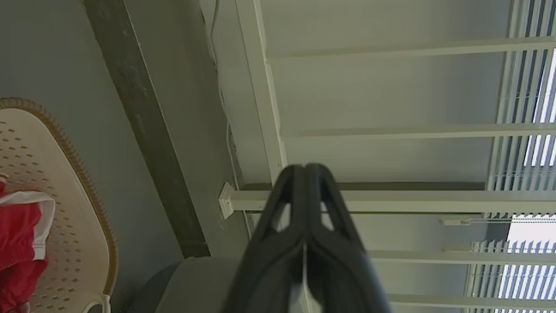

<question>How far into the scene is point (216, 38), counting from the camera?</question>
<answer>41.7 inches</answer>
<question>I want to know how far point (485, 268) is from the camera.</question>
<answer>43.3 inches</answer>
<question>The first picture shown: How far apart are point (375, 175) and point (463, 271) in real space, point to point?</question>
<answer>15.1 inches</answer>
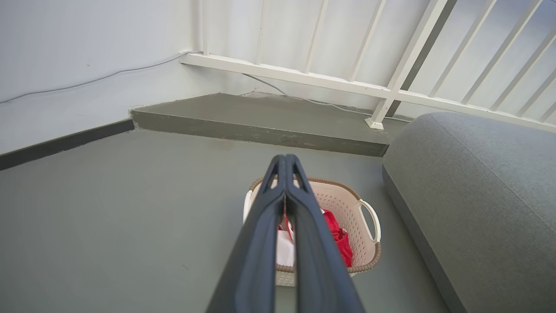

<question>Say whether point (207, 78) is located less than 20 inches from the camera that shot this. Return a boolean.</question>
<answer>False</answer>
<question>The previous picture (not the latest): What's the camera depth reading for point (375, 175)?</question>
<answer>44.6 inches</answer>
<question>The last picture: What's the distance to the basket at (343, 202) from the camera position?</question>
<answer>22.0 inches</answer>
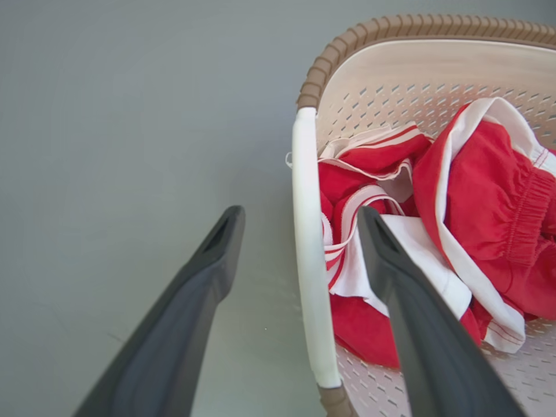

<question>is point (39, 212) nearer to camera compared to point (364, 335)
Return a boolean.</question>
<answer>False</answer>
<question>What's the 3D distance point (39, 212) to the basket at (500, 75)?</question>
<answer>14.6 inches</answer>
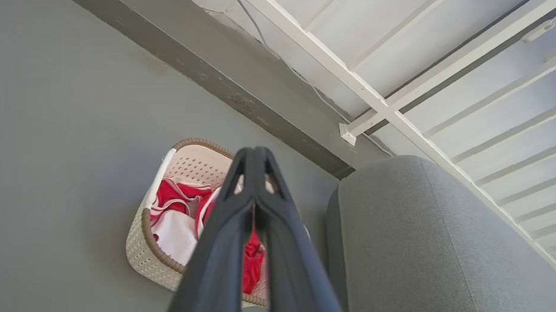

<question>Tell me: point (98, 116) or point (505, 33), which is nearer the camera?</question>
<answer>Point (98, 116)</answer>
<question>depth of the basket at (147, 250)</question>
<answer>14.8 inches</answer>
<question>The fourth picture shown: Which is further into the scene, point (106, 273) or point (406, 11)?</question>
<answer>Point (406, 11)</answer>
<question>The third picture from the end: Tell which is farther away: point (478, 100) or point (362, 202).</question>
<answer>Point (478, 100)</answer>
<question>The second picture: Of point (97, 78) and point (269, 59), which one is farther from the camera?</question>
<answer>Point (269, 59)</answer>
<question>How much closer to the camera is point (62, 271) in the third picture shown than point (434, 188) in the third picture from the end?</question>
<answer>10.9 inches</answer>
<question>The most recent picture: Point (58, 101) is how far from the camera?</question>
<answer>19.2 inches</answer>
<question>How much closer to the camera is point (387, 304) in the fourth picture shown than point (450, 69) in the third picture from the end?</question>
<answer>12.0 inches</answer>
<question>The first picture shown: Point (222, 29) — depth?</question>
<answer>41.1 inches</answer>
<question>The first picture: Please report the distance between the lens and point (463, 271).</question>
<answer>46.1 inches</answer>
